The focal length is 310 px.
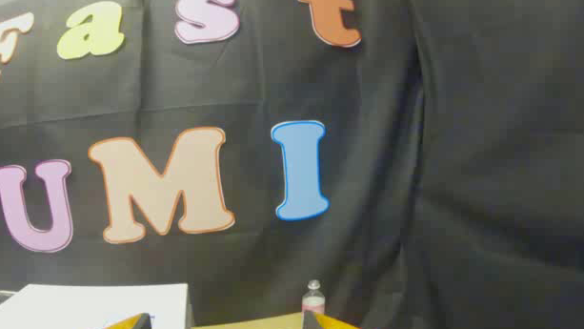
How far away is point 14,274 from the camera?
23.08 inches

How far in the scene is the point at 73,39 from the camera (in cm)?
65.9

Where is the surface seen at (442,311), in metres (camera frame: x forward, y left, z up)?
(0.804, -0.528, -0.512)

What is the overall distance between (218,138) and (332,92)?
380 mm

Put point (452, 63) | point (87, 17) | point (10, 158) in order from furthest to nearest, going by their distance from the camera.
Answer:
point (452, 63) > point (87, 17) > point (10, 158)

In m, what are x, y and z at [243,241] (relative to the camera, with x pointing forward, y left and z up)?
(0.807, 0.129, -0.240)

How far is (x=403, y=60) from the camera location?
94.9cm

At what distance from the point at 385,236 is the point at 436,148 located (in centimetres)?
36.2

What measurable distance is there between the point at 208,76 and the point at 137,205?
17.35 inches

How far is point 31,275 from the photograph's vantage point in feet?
1.995

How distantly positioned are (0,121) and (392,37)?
4.312 ft

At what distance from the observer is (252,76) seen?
82.3 centimetres

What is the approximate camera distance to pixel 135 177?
71.2 centimetres

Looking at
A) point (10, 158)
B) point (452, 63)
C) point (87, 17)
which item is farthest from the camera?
point (452, 63)

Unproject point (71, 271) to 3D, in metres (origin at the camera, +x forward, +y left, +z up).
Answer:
(0.654, 0.617, -0.344)

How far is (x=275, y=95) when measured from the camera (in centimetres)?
84.1

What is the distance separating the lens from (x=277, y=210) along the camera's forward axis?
0.838m

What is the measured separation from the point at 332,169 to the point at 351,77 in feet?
1.105

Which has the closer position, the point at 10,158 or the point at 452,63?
the point at 10,158

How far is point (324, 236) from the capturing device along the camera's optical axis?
88.1 centimetres

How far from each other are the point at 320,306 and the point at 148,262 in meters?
0.487

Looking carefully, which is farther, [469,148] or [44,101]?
[469,148]

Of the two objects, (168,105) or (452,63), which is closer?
(168,105)
